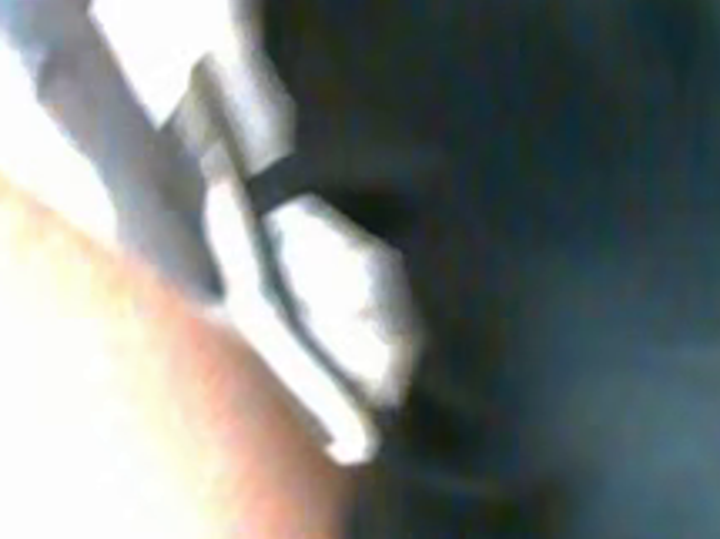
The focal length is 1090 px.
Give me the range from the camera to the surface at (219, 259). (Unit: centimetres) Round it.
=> 33
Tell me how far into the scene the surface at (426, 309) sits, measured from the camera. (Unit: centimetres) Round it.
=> 21
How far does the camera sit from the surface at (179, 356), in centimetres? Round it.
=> 33
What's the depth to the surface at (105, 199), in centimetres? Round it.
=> 33
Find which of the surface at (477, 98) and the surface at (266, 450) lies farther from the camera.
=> surface at (266, 450)
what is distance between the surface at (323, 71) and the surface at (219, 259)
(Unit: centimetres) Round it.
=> 13
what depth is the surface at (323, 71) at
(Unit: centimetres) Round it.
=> 21
